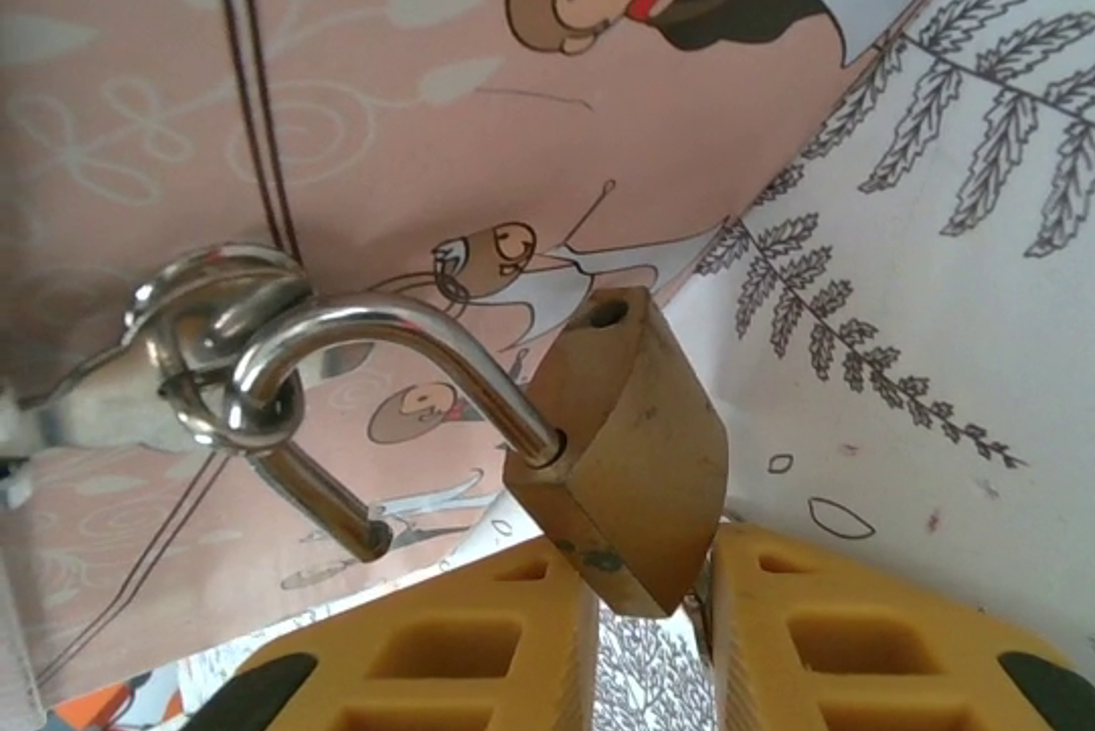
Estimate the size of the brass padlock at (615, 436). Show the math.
Actual size: about 2.8 cm
Edges: (548, 353), (707, 549)
Apparent size = sqrt((707 - 548)^2 + (549 - 353)^2) = 252 px
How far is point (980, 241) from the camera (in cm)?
7.2
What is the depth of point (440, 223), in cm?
7.1
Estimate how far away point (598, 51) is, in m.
0.063
